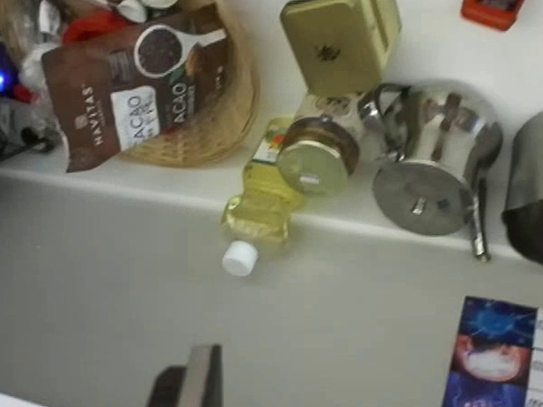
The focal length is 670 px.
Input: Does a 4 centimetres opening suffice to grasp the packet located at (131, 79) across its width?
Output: no
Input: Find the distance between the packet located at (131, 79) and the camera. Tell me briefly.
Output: Measured from the camera, the packet located at (131, 79) is 64.0 centimetres away.
